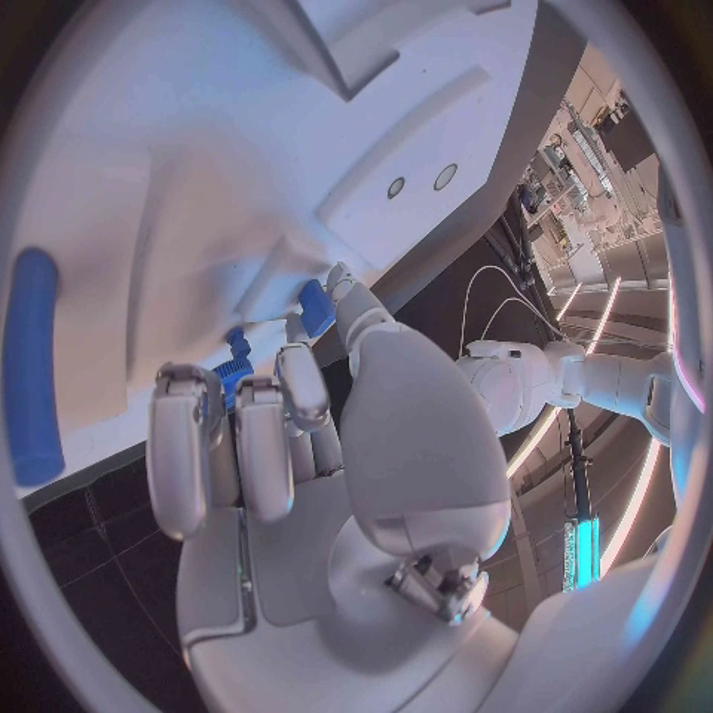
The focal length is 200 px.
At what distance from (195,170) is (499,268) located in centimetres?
80.1

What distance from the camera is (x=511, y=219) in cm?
52.6

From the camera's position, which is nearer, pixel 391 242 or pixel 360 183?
pixel 360 183

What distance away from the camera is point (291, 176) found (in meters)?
0.065

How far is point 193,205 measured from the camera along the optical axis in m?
0.047

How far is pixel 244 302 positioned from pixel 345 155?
0.084 metres

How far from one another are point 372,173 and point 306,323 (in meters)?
0.084

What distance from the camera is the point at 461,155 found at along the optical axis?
97 mm

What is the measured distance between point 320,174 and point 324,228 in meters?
0.032

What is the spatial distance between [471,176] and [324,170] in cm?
15.2

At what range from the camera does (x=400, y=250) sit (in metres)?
0.185

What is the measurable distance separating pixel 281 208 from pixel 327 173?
0.078 ft

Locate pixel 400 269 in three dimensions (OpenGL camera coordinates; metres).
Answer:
(0.072, 0.100, -0.272)

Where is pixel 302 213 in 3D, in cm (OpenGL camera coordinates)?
(-2.3, 5.5, -8.5)

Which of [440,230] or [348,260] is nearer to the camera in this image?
[348,260]

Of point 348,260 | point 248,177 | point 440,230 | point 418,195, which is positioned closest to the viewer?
point 248,177

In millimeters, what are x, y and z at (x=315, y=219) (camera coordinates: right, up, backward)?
(-18, 57, -94)

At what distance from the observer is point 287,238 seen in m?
0.091

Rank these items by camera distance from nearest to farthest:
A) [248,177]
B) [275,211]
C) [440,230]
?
1. [248,177]
2. [275,211]
3. [440,230]

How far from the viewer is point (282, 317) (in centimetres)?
14.3

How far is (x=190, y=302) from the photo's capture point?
0.253ft

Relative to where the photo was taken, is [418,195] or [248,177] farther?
[418,195]

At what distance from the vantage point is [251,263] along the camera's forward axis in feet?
0.294
